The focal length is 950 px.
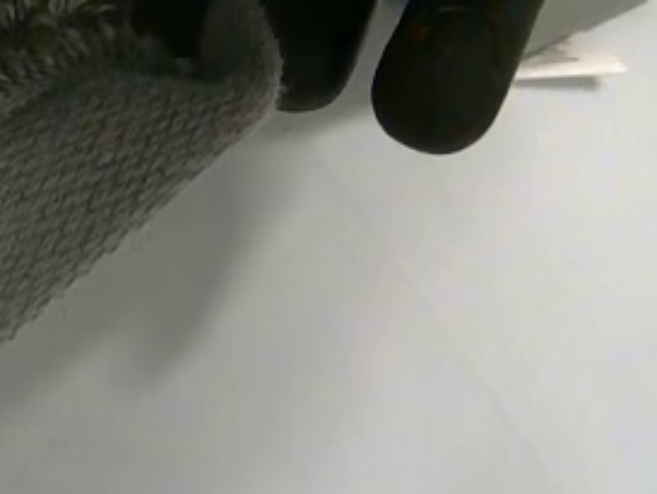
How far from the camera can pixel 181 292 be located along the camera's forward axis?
196mm

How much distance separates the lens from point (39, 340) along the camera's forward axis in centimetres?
17.4

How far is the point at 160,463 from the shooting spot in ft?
0.597

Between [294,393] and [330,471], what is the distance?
17 millimetres

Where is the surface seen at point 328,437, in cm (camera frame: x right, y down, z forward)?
(-0.1, 3.9, 20.8)

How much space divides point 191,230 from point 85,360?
39mm

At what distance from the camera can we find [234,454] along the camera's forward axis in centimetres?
19.2

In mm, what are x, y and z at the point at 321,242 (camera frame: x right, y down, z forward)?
(-2, -1, 224)

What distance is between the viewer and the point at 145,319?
0.189 metres

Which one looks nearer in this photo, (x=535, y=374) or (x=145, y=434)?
(x=145, y=434)

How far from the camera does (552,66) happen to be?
0.307 m

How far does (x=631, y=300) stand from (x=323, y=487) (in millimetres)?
125

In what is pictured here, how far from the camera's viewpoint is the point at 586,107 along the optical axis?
1.013 ft

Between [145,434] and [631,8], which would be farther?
[631,8]

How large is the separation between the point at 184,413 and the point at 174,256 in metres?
0.032

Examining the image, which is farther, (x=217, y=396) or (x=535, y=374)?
(x=535, y=374)

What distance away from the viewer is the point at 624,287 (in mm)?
287
